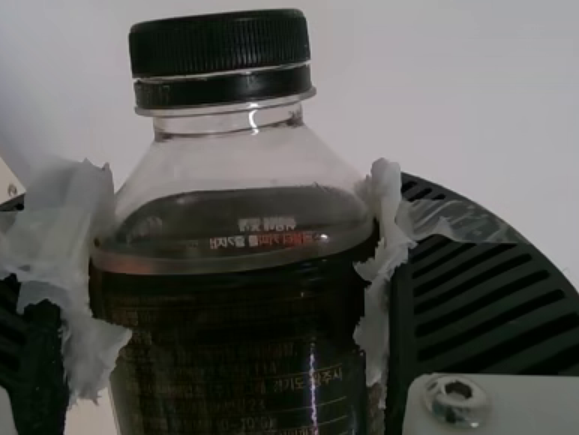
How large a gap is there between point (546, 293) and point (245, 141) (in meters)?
0.057

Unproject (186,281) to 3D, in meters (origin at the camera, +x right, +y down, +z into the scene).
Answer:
(-0.017, 0.010, 0.097)

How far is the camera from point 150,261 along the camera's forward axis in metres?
0.098

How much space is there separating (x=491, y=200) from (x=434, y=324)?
2.092 ft

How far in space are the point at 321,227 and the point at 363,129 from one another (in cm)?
53.0

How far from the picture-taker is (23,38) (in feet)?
1.791

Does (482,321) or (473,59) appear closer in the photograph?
(482,321)

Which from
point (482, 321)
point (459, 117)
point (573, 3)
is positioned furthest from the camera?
point (459, 117)

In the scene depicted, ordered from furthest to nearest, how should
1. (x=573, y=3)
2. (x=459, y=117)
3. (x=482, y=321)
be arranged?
(x=459, y=117)
(x=573, y=3)
(x=482, y=321)

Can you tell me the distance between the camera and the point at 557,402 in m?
0.069

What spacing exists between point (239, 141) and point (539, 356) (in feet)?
0.203

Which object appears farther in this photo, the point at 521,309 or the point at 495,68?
the point at 495,68

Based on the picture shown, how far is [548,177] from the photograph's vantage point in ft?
2.181

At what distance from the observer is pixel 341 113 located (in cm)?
60.3

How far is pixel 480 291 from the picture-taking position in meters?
0.090

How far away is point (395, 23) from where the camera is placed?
0.526 m

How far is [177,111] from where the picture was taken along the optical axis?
0.107 metres

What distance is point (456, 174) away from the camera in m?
0.657

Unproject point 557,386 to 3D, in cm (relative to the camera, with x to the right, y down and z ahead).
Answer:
(3.1, 1.9, 7.0)

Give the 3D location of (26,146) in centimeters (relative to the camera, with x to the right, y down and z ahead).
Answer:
(-29.8, -8.0, 64.5)

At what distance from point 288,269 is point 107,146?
23.37 inches

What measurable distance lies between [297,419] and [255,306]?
0.073ft

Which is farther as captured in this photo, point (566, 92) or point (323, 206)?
point (566, 92)
